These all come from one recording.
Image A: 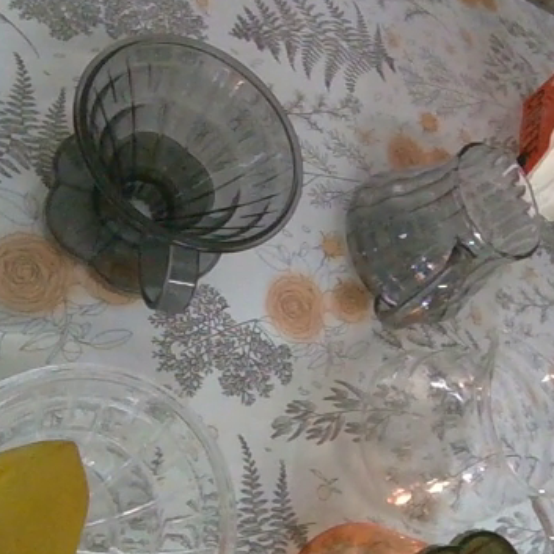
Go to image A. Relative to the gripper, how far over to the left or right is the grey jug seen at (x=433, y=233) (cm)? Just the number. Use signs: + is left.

-5.4

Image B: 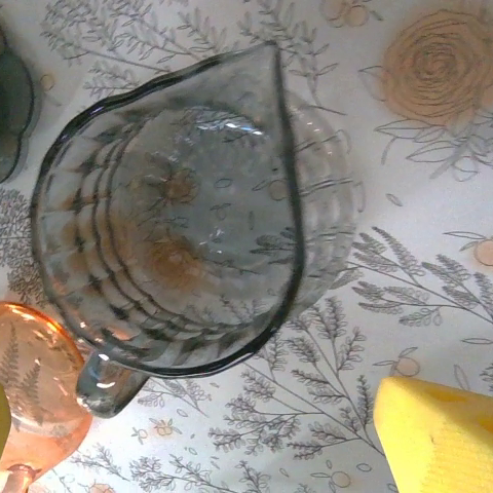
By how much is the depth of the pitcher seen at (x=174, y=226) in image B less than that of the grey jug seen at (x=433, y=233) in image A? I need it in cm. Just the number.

15.2

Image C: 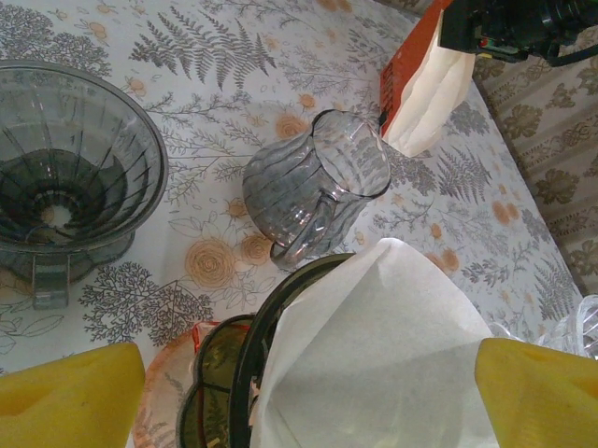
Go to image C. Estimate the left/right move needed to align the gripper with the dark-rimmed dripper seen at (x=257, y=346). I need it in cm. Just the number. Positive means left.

1.5

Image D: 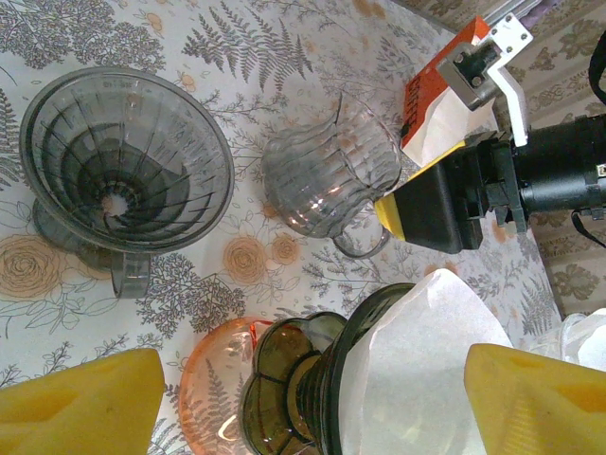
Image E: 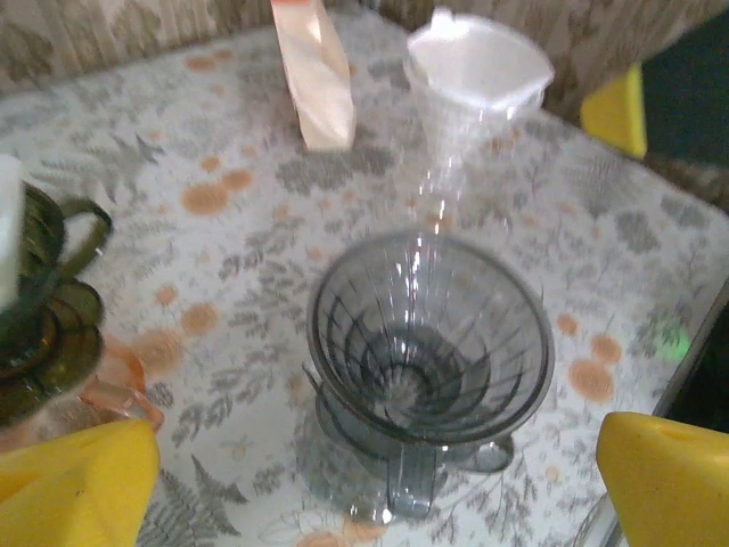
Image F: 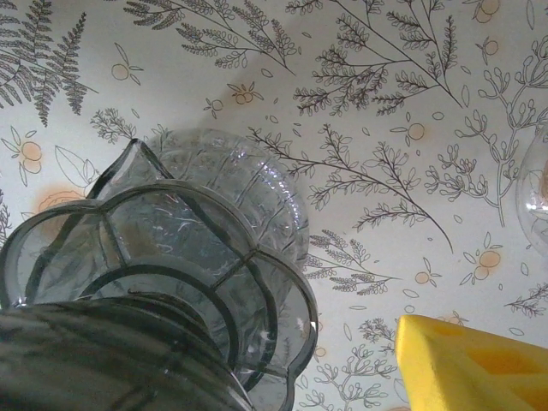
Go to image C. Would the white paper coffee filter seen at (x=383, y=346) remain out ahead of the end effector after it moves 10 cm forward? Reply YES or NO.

NO

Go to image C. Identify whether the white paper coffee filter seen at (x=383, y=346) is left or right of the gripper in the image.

right

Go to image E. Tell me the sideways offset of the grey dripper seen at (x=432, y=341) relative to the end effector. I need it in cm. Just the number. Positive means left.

-3.3

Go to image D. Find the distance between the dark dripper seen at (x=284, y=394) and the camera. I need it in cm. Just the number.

19.7

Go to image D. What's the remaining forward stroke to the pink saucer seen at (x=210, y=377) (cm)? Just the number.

12.1

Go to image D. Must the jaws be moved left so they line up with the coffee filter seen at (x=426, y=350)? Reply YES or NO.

NO

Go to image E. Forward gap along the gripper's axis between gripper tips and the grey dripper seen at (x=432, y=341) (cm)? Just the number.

13.3

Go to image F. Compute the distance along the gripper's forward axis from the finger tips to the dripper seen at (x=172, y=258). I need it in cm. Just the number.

0.9

